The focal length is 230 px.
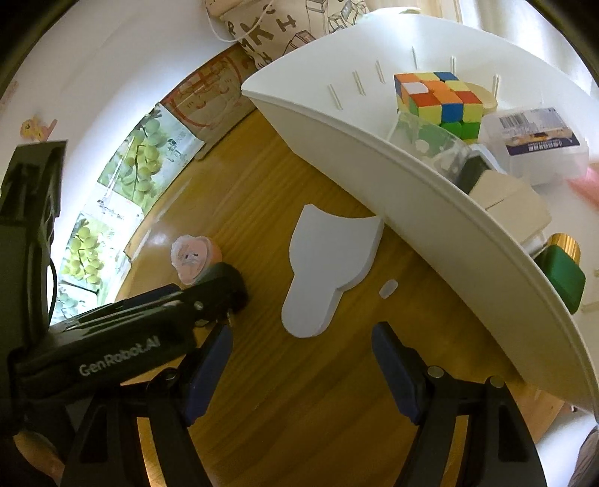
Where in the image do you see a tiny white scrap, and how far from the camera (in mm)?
[387, 288], 138 mm

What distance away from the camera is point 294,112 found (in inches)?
4.21

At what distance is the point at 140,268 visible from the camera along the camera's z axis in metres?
0.263

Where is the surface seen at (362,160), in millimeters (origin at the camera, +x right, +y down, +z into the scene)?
(27, -47, 94)

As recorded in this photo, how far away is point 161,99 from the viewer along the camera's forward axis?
235 mm

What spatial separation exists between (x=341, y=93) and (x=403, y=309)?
222 mm

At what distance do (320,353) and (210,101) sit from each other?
0.401m

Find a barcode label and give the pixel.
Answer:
(535, 138)

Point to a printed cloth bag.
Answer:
(261,33)

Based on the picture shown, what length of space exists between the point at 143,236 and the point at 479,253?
0.379 m

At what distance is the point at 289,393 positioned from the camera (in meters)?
0.140

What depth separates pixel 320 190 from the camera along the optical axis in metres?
0.184

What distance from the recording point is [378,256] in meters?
0.148

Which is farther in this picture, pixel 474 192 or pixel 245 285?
pixel 245 285

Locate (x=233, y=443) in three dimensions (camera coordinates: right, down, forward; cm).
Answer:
(-5.7, 14.6, 14.0)

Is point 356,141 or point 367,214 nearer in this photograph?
point 356,141

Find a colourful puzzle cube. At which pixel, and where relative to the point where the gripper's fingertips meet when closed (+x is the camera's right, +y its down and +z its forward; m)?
(438,100), offset (0.088, -0.145, -0.025)

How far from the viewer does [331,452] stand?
4.53 inches

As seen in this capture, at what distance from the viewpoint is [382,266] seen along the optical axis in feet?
0.475

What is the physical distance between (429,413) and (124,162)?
0.433 m

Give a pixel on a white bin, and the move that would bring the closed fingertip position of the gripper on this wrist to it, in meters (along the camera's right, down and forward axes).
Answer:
(393, 209), offset (0.047, -0.066, -0.015)

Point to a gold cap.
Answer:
[565, 245]

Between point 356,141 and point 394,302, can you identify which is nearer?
point 356,141
